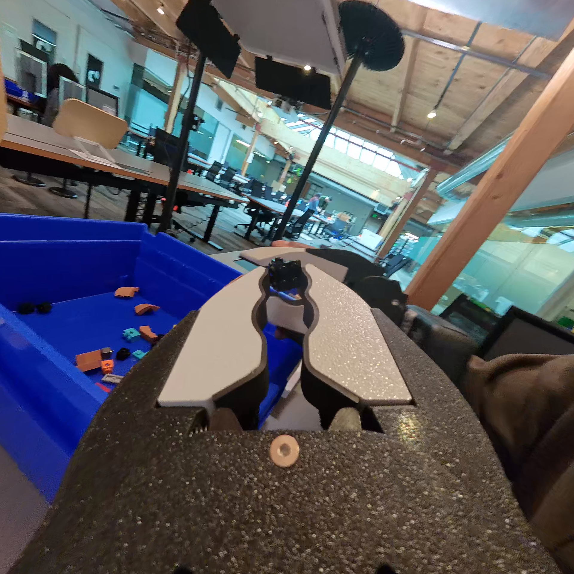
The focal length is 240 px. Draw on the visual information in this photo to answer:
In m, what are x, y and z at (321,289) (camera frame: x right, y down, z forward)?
(0.015, 0.001, 0.106)

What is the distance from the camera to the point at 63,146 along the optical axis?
4.547 ft

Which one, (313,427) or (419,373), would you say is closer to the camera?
(419,373)

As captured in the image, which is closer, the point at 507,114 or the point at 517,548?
the point at 517,548

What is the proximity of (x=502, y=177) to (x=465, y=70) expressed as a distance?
321.0 cm

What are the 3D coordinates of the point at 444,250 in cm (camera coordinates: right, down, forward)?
(95.7, -22.2, 146.1)

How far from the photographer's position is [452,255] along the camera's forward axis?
4.768ft

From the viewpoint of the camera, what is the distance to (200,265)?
12.89 inches

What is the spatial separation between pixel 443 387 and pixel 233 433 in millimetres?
57

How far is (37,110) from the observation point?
8.554 ft

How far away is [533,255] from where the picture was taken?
114.03 inches

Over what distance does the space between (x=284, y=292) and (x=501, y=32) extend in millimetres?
4154

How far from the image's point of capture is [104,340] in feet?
0.856

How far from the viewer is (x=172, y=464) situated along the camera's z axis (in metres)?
0.048

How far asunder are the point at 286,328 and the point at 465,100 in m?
5.363

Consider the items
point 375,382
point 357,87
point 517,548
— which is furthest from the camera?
point 357,87

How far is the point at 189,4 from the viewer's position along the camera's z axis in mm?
461

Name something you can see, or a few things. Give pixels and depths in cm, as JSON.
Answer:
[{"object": "blue bin", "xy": [77, 257], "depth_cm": 28.8}, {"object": "wooden post", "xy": [497, 186], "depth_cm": 131.7}, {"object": "small black brick", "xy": [284, 276], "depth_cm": 14.0}]
